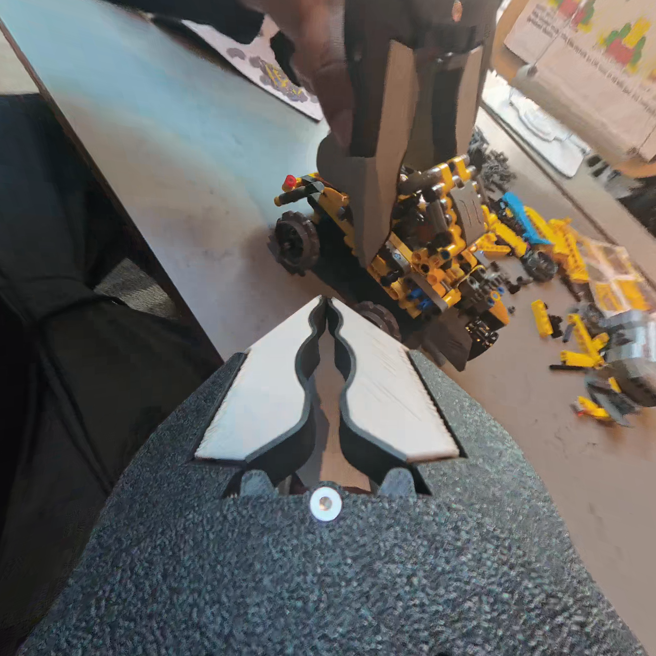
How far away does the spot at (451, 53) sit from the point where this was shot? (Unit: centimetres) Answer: Estimated at 14.6 centimetres.
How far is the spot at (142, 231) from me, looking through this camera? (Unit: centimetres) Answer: I'd estimate 17.7 centimetres.
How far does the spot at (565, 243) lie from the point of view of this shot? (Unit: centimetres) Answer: 33.6 centimetres from the camera.
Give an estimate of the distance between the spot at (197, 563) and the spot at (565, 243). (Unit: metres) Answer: I'd say 0.449 metres.
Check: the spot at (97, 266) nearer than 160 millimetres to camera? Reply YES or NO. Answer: NO
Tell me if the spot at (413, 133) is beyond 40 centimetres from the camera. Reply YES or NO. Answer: NO
